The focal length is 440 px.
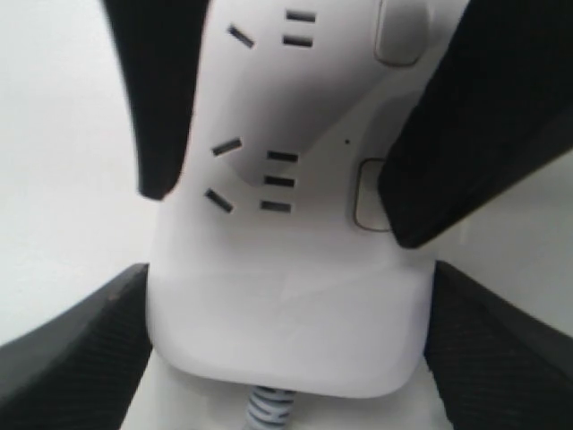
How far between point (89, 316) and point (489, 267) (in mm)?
117

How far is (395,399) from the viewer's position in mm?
139

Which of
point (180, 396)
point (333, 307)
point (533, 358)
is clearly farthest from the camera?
point (180, 396)

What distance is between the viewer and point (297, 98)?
4.24 inches

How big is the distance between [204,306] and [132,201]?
5.4cm

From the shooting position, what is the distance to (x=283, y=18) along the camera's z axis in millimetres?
108

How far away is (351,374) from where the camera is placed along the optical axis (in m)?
0.107

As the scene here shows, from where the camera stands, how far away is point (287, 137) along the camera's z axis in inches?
4.24

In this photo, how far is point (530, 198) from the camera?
14.3cm

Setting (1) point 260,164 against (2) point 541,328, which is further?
(1) point 260,164

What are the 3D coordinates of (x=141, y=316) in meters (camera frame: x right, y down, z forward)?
(-0.035, 0.030, 0.109)

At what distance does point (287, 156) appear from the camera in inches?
4.25

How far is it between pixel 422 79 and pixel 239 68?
1.76 inches

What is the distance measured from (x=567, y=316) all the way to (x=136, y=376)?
13.0 centimetres

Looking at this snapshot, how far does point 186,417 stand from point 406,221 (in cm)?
9.7

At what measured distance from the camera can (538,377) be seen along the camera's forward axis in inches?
2.95

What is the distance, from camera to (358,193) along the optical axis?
0.353 feet

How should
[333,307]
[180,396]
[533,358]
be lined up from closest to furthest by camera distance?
[533,358] < [333,307] < [180,396]

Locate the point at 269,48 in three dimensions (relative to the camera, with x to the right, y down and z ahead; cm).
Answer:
(-0.4, -3.5, 10.7)

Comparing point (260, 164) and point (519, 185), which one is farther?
point (519, 185)

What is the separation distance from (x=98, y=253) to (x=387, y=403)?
0.103 meters

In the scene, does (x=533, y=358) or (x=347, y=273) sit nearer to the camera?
(x=533, y=358)

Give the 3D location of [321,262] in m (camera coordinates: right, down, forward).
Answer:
(0.009, 0.016, 0.106)
